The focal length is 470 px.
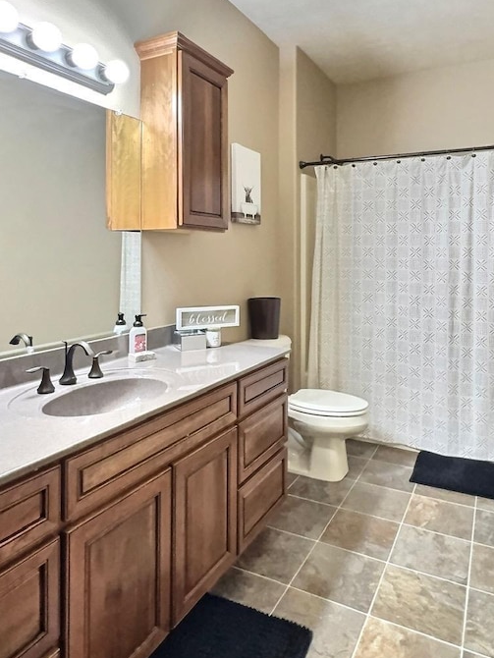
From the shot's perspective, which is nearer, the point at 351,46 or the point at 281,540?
the point at 281,540

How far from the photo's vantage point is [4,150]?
58.9 inches

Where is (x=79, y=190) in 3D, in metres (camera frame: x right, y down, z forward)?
(-0.62, -0.52, 1.76)

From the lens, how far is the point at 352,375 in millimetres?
3118

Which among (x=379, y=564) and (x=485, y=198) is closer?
(x=379, y=564)

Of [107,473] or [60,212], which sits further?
[60,212]

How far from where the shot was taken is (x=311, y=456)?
2.72 meters

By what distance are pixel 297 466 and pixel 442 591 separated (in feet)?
3.68

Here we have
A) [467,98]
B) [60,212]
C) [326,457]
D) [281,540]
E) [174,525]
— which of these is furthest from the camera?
[467,98]

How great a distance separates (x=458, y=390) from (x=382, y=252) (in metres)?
0.98

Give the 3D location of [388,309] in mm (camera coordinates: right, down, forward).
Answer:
(921, -125, 2992)

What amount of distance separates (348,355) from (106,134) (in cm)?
201

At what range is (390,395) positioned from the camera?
119 inches

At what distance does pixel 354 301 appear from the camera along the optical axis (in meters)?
3.09

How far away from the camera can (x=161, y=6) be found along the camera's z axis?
203 cm

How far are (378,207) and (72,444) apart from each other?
2.51 m

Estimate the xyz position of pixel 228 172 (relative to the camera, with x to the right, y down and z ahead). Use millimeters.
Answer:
(-88, -762, 2262)

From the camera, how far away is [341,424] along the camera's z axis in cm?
249

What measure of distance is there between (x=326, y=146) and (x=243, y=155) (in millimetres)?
1129

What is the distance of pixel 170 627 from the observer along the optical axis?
1.46 m

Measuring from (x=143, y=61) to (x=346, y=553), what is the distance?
2203mm

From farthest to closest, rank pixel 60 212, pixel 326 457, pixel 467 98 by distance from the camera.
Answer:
pixel 467 98, pixel 326 457, pixel 60 212

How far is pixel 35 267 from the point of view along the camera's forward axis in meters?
1.62
